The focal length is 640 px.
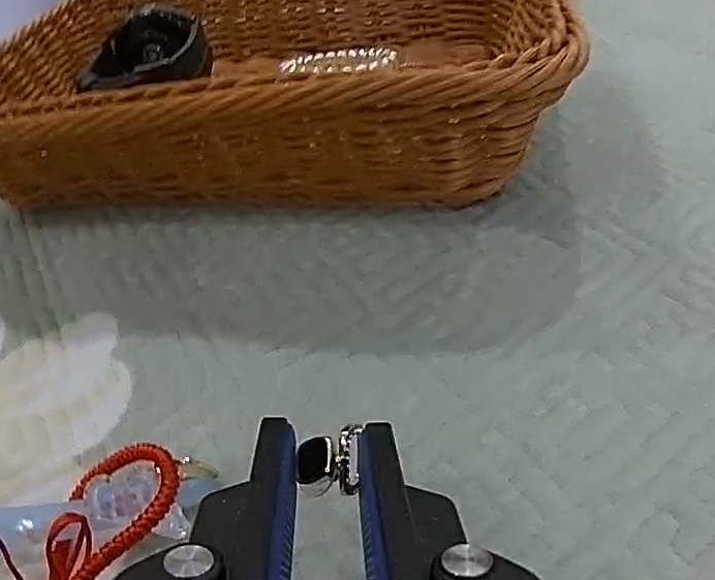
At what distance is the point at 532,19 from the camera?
0.23 metres

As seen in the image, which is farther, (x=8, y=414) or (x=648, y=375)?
(x=8, y=414)

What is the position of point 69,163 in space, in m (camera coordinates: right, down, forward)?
(-0.115, -0.051, 0.232)

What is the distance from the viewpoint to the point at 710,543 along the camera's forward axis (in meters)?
0.12

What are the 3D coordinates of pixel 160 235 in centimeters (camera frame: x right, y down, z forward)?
(-7.8, -2.1, 24.2)

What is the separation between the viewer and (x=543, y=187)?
23.3cm

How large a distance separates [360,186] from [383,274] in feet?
0.12

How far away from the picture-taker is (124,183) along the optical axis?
0.24 m

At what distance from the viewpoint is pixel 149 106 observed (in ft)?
0.62

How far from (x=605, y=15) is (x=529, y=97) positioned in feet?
0.83

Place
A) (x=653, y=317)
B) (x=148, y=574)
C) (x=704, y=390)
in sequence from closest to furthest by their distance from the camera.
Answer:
(x=148, y=574) → (x=704, y=390) → (x=653, y=317)

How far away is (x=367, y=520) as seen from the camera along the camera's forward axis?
0.10m

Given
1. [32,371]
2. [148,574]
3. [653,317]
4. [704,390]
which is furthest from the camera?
[32,371]

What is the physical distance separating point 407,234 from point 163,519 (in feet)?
0.41

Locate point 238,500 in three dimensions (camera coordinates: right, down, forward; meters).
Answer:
(-0.018, 0.033, 0.094)

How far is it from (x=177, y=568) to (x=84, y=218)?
21.9 cm

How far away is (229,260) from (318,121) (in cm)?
6.3

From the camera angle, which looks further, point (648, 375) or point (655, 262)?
point (655, 262)

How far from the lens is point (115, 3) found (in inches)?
13.67

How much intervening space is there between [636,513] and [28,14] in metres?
0.58

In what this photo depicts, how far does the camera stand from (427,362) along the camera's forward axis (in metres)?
0.18

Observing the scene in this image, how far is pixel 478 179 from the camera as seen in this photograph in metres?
0.21
